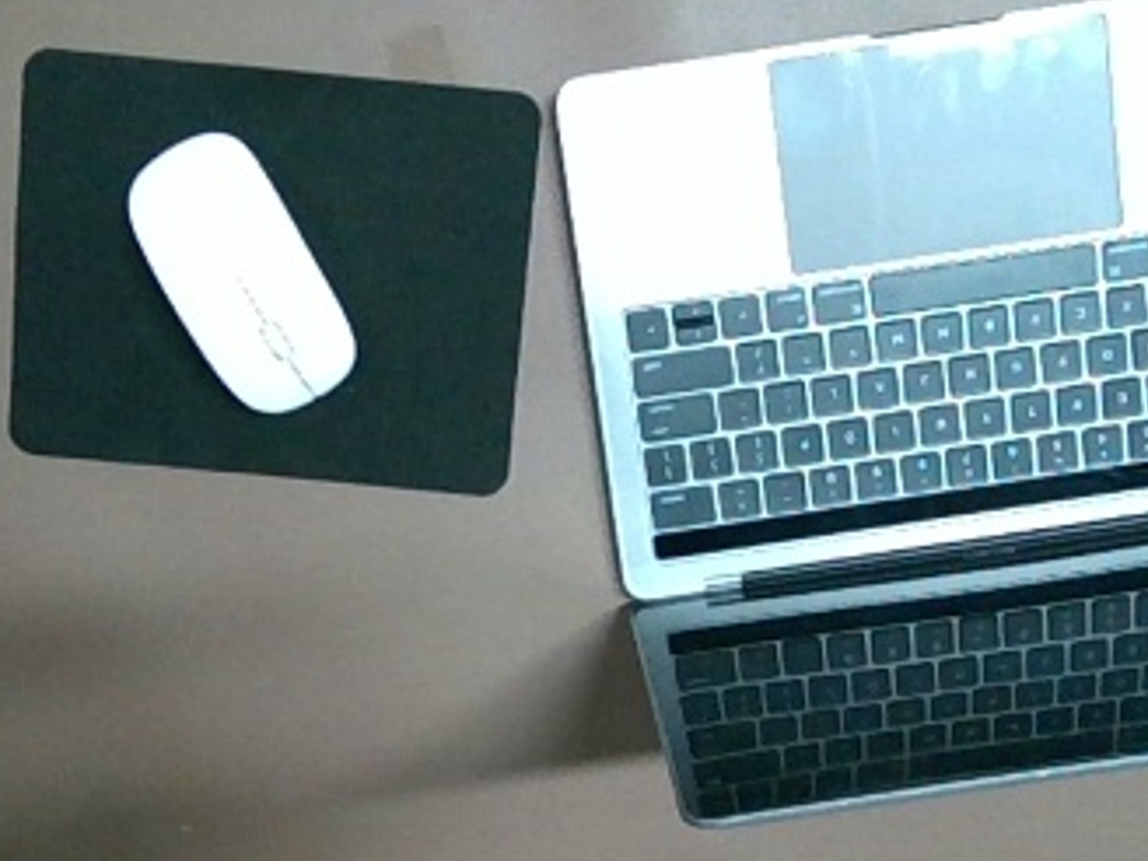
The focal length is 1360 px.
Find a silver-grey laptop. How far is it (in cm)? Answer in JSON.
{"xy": [967, 285], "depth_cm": 54.3}
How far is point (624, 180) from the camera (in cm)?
53.5
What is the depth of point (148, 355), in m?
0.551
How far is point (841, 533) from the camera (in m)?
0.560
